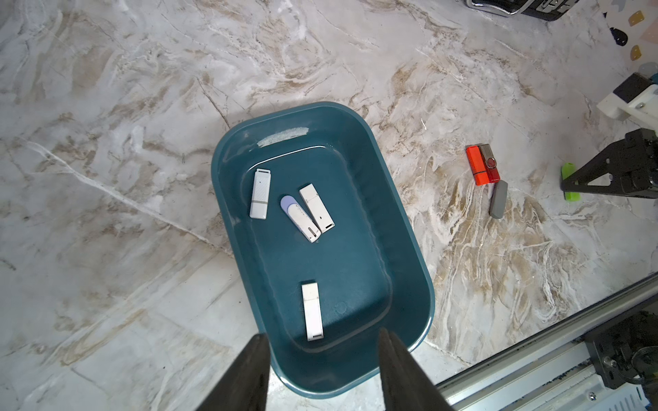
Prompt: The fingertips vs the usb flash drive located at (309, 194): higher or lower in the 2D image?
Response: Lower

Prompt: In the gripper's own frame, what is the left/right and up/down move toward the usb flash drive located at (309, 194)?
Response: 1.9 cm to the left, 2.0 cm down

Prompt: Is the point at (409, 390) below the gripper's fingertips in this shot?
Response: Yes

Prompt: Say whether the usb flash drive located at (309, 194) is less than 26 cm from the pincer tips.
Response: Yes

